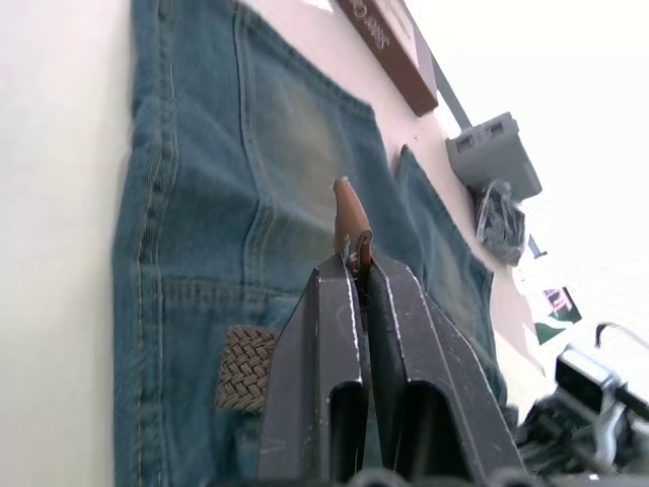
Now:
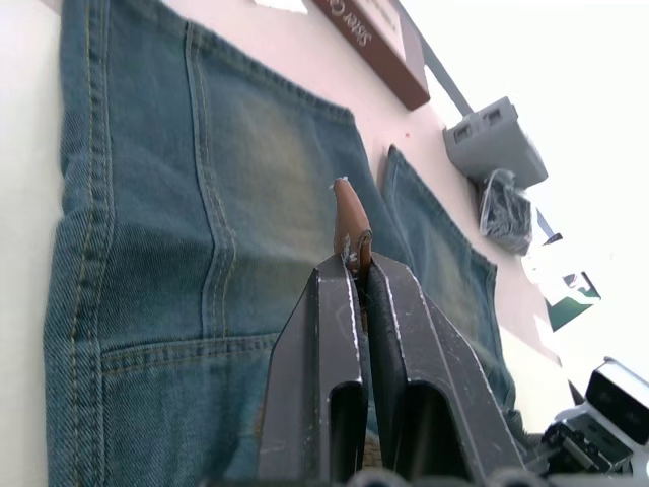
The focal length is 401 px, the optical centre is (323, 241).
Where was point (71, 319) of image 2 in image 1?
[137, 242]
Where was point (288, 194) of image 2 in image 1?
[317, 171]
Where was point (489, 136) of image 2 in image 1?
[490, 148]
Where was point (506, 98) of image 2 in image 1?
[508, 113]
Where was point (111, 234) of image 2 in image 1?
[175, 173]
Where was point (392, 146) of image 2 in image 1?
[405, 146]
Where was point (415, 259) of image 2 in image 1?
[424, 250]
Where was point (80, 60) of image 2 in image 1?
[151, 16]
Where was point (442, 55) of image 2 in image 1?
[449, 71]
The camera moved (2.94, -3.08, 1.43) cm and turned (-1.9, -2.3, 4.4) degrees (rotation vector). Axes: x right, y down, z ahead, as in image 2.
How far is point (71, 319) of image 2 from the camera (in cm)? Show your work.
In image 1: (137, 242)
Lens distortion: small
Without the rotation = (137, 242) rotated by (1.9, 2.3, -4.4) degrees = (156, 242)
Shift in x = 156 - 71 = 85 px
Pixels from centre = 156 - 323 = -167 px
Depth = (focal length · move right - pixels from centre · move ahead) / shift = (401 · 2.94 - (-167) · 1.43) / 85 = (1178.94 - (-238.81)) / 85 = 1417.75 / 85 = 16.7 cm
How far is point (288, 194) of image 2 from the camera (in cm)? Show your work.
In image 1: (317, 171)
Lens distortion: small
Without the rotation = (317, 171) rotated by (1.9, 2.3, -4.4) degrees = (327, 157)
Shift in x = 327 - 288 = 39 px
Pixels from centre = 327 - 323 = 4 px
Depth = (focal length · move right - pixels from centre · move ahead) / shift = (401 · 2.94 - 4 · 1.43) / 39 = (1178.94 - 5.72) / 39 = 1173.22 / 39 = 30.1 cm
